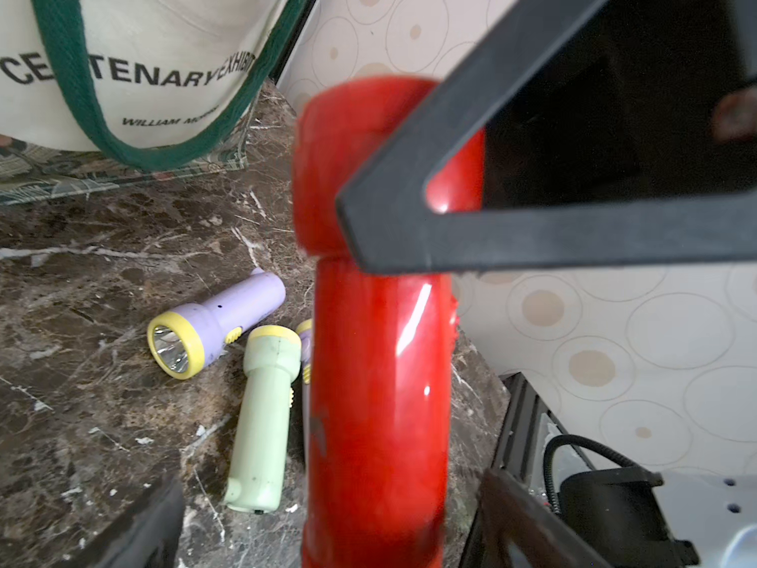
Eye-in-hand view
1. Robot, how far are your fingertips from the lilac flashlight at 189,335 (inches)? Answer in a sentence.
The straight-line distance between the gripper tips and the lilac flashlight at 189,335 is 6.4 inches.
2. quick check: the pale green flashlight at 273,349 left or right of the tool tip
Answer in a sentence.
For alignment with the pale green flashlight at 273,349, the direction of travel is left.
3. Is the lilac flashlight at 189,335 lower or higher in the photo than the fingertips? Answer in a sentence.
The lilac flashlight at 189,335 is higher in the photo.
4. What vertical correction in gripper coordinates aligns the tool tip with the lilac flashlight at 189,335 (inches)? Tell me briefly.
Move the gripper 1.3 inches down.
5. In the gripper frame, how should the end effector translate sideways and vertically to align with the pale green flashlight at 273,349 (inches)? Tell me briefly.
Shift 1.7 inches to the left and 2.4 inches down.
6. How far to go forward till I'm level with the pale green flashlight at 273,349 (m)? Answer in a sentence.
Counting only the direction the gripper points, the pale green flashlight at 273,349 is ahead of the jaw tips by 0.154 meters.
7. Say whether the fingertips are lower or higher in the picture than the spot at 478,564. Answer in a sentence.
In the picture, the fingertips appear higher than the spot at 478,564.
